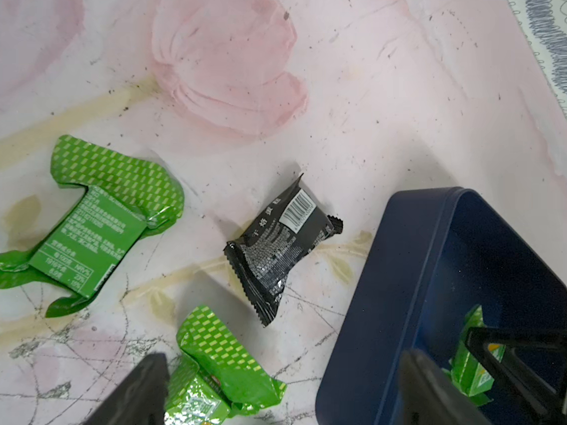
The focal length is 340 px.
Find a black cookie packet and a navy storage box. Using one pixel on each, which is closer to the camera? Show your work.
Black cookie packet: at (292, 225), depth ≈ 20.6 cm
Navy storage box: at (502, 277), depth ≈ 34.4 cm
Depths: 20.6 < 34.4
Closer: black cookie packet
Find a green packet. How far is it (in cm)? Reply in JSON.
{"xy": [128, 206], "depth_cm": 17.5}
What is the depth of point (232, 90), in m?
0.221
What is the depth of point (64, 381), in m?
0.165
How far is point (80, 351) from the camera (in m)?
0.169
